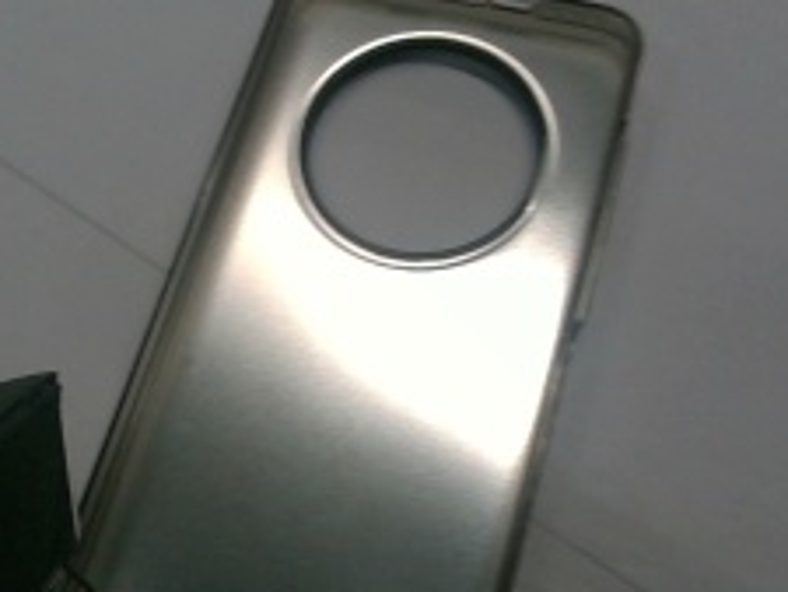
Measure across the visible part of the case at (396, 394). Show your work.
Real span ≈ 8.3 cm
Endpoints: (147, 328), (543, 433)
Span in the image = √((543 − 147)² + (433 − 328)²) = 410 px
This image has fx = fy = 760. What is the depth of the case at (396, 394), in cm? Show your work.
Depth = focal length × real span / span in the image = 760 × 8.3 / 410 = 15.4 cm
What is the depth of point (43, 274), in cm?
16.7
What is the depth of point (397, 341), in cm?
15.5
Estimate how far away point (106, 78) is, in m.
0.180
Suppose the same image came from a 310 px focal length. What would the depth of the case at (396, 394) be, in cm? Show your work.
Depth = focal length × real span / span in the image = 310 × 8.3 / 410 = 6.3 cm
